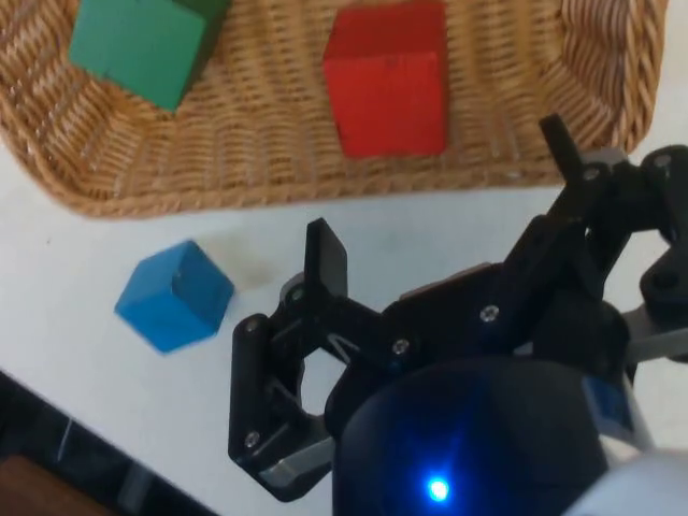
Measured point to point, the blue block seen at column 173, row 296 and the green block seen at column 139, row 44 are 17 centimeters apart.
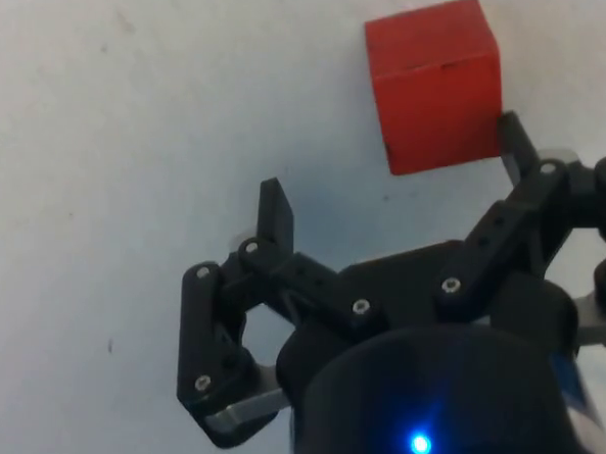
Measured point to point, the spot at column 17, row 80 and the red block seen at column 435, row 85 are 20 centimeters apart.
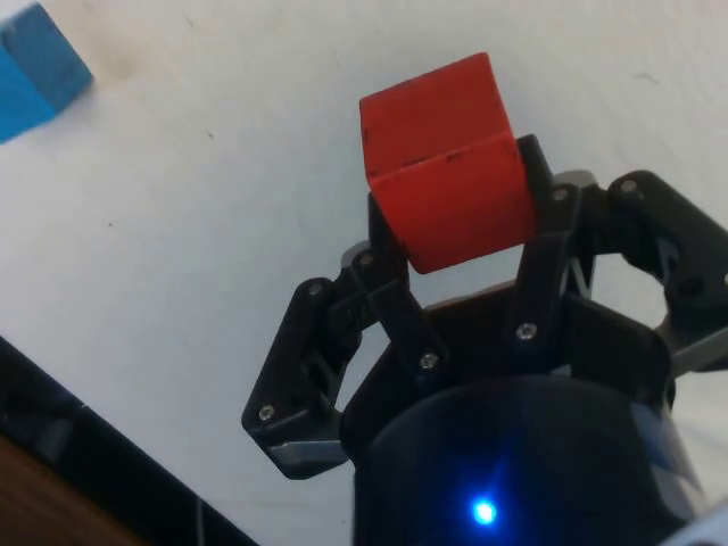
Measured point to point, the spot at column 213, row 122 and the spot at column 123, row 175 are 8 centimeters apart.
